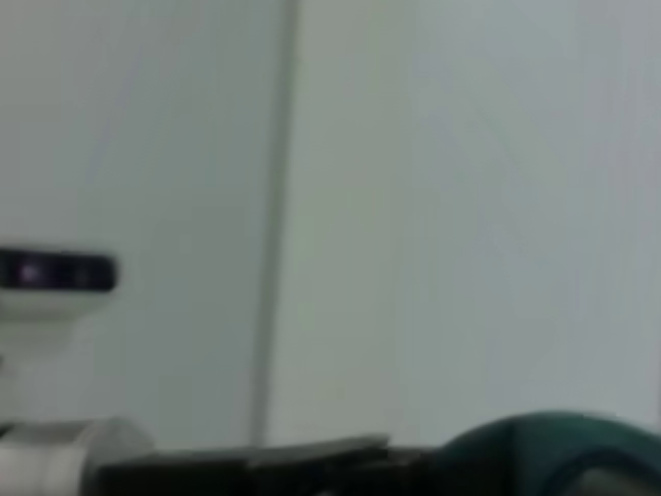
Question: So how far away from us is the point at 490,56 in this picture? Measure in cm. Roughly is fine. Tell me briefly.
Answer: The point at 490,56 appears at a camera distance of 95 centimeters.

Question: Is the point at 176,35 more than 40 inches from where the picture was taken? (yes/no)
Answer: yes

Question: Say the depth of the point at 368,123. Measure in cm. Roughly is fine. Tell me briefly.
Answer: Measured from the camera, the point at 368,123 is 119 centimeters away.

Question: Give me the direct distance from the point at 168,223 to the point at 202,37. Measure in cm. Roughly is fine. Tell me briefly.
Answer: The point at 168,223 and the point at 202,37 are 22 centimeters apart.

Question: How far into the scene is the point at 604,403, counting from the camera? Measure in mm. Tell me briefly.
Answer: The z-distance from the camera to the point at 604,403 is 780 millimeters.

